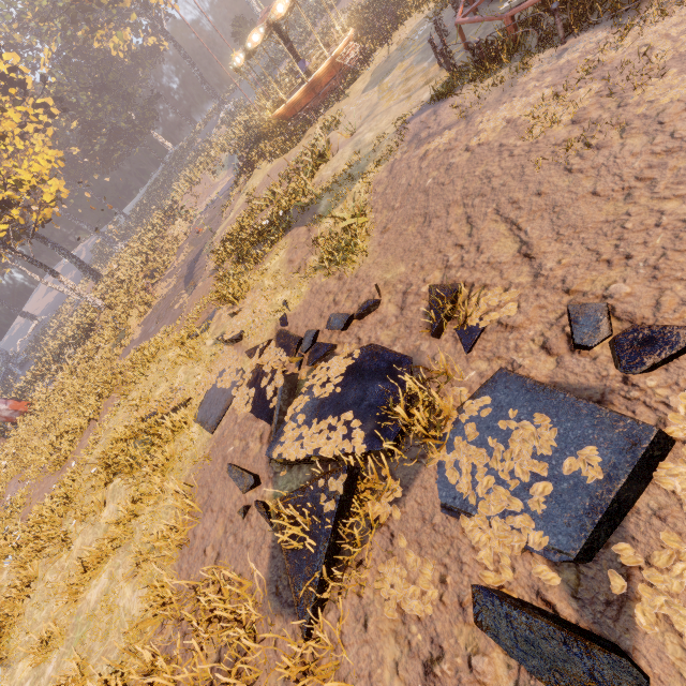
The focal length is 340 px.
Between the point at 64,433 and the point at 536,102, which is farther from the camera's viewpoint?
the point at 64,433

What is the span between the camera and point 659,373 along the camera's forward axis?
320 cm

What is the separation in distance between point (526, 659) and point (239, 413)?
615 cm

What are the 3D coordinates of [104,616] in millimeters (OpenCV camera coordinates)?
(-4533, 5205, 6520)

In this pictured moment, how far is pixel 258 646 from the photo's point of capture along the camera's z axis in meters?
4.00

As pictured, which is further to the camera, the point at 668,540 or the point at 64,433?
the point at 64,433

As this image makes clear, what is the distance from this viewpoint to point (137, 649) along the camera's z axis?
496 cm

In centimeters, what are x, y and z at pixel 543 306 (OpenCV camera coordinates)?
(254, -47, 434)

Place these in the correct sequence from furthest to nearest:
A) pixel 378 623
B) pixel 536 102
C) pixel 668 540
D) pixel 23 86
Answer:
pixel 23 86 > pixel 536 102 > pixel 378 623 > pixel 668 540

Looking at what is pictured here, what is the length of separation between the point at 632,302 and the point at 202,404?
881 cm

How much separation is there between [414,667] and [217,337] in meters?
8.77

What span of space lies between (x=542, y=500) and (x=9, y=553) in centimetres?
1401

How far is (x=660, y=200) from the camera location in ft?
13.6

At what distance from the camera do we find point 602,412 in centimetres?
314

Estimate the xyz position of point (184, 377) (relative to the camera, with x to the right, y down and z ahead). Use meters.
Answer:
(-4.65, 1.02, 10.09)

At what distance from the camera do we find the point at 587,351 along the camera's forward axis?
3.71 metres

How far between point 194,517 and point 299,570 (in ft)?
9.97

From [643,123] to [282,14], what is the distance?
76.4 feet

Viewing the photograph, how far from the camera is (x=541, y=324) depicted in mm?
4219

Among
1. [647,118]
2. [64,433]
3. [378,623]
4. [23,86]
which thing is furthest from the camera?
[23,86]

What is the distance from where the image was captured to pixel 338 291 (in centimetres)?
782

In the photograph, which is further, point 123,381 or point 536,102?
point 123,381

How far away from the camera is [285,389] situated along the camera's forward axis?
21.3ft
